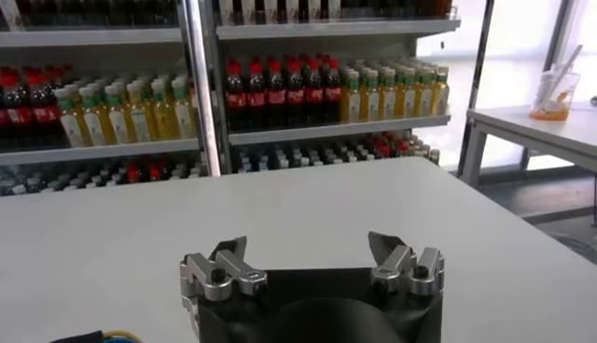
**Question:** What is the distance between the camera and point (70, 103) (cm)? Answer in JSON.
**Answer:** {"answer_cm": 100.3}

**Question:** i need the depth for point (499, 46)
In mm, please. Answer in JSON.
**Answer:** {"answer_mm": 1830}

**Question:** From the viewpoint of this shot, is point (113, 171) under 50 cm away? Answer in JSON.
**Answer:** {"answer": false}

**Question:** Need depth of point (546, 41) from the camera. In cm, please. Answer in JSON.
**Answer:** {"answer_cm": 188.2}

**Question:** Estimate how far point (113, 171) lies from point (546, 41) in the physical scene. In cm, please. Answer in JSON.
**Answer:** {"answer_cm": 247.9}

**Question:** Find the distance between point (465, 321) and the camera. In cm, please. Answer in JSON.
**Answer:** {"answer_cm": 29.9}

